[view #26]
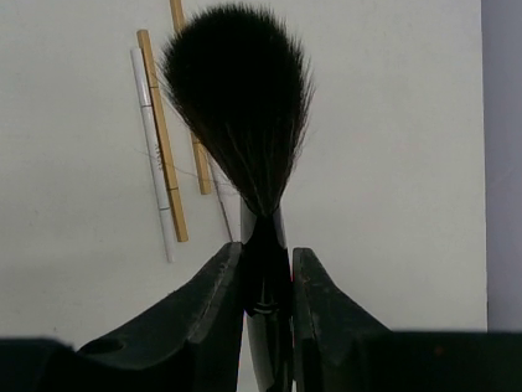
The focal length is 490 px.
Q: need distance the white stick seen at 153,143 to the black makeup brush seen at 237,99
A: Just about 26.5 cm.
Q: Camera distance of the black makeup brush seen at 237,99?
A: Looks like 9.3 cm.
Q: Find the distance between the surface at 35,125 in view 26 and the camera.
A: 29.9 cm, roughly.
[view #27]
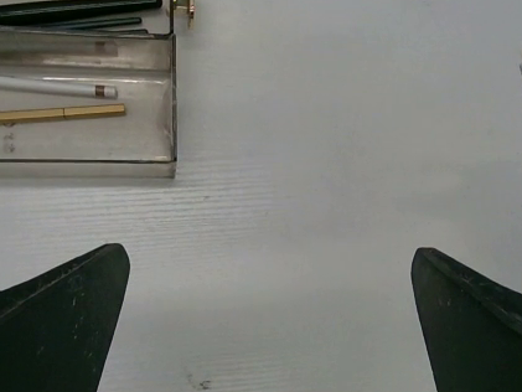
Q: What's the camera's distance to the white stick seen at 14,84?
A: Around 33.6 cm.
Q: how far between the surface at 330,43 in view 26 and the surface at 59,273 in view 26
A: I get 31.6 cm.
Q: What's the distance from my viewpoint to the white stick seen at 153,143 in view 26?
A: Somewhere near 34.8 cm.
